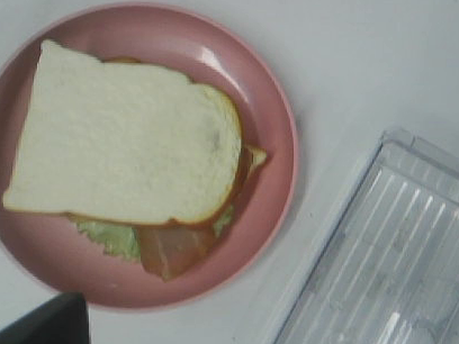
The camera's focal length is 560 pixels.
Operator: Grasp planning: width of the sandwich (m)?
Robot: 0.133 m.
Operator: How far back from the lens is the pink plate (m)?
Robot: 0.393 m.
